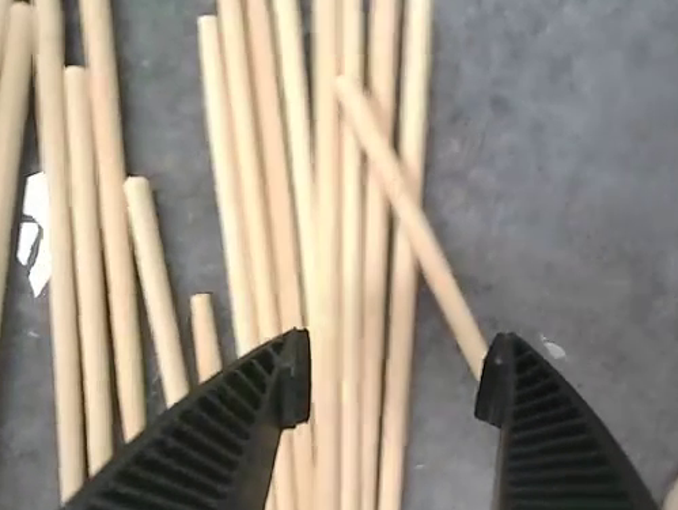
(1) Say which is more distant from the camera: the surface at (128, 483) or the surface at (298, 435).
Solution: The surface at (298, 435)
(2) camera to the surface at (291, 182) distance pls
Solution: 15.1 centimetres
(3) What depth would a depth sensor at the camera report for the surface at (459, 146)?
Solution: 14.8 centimetres
(4) Along the viewing direction, how far away is the surface at (610, 376)?
Solution: 15.7 centimetres
(5) please estimate depth for the surface at (180, 91)
Solution: 14.7 centimetres
